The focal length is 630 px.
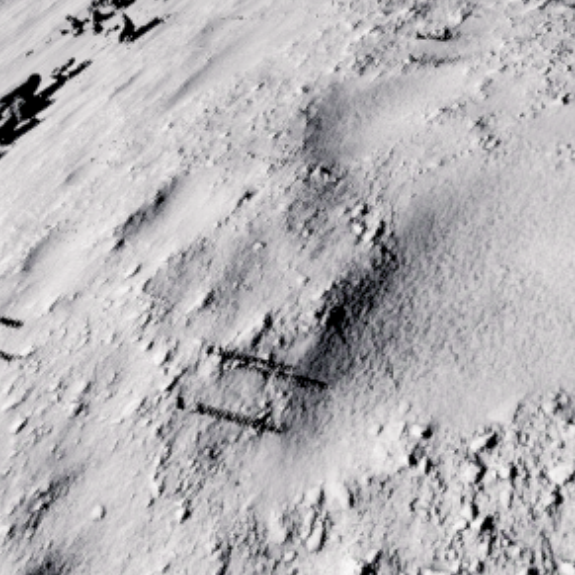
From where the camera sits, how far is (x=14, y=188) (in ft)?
21.0

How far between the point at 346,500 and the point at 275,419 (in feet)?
1.38

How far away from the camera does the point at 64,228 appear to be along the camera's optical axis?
4.45 meters

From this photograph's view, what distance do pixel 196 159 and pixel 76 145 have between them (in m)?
2.83

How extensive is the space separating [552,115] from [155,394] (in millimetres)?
1991

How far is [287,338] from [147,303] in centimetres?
95

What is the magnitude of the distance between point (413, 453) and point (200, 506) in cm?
68

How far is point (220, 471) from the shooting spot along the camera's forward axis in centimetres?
203

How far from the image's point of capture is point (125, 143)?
5372mm

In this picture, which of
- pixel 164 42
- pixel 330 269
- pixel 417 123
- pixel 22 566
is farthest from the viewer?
pixel 164 42

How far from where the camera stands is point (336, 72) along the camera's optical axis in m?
4.07

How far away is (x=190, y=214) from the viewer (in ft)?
11.5

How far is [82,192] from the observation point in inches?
194

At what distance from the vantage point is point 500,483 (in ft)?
5.16

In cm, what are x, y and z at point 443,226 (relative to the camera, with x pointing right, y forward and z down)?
(60, 240, -24)

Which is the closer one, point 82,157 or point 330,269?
point 330,269

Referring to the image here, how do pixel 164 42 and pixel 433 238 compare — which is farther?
pixel 164 42

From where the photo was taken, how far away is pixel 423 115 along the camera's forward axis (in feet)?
10.2

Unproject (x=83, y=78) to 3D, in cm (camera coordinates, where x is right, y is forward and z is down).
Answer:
(-328, 1012, -340)

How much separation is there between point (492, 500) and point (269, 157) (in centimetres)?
247

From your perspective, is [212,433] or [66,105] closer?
[212,433]

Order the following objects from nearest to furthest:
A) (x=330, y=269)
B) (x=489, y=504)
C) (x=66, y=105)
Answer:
(x=489, y=504)
(x=330, y=269)
(x=66, y=105)

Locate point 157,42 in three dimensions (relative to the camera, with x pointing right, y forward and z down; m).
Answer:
(-1.78, 8.53, -3.37)
